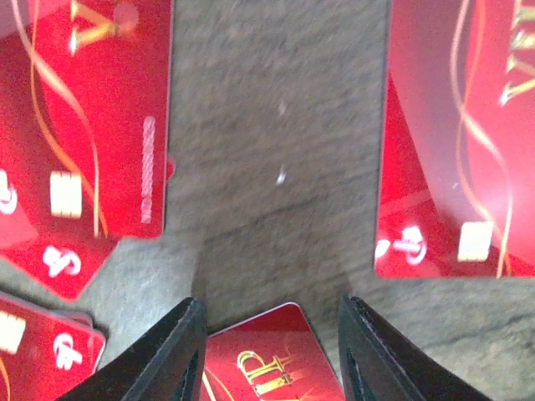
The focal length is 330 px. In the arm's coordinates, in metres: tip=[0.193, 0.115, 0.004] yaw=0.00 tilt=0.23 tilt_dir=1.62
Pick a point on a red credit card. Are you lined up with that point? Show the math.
Red credit card: at (268, 358)
Where the gripper would land: (271, 318)
Gap right in the picture ≈ -0.001 m
Gap up in the picture ≈ -0.011 m
Picture right, in the arm's axes = (cos(yaw), sin(yaw)) = (cos(0.00), sin(0.00)) = (1.000, 0.000)
Picture up, in the arm's axes = (-sin(yaw), cos(yaw)) = (0.000, 1.000)
Move = gap right × picture right + gap up × picture up = -0.001 × (1.000, 0.000) + (-0.011) × (0.000, 1.000) = (-0.001, -0.011) m
Goal = tip + move = (0.193, 0.115) + (-0.001, -0.011) = (0.192, 0.104) m
Distance to move = √((-0.001)² + (-0.011)²) = 0.011 m
Lined up (within 0.02 m)? 0.011 < 0.02, so yes
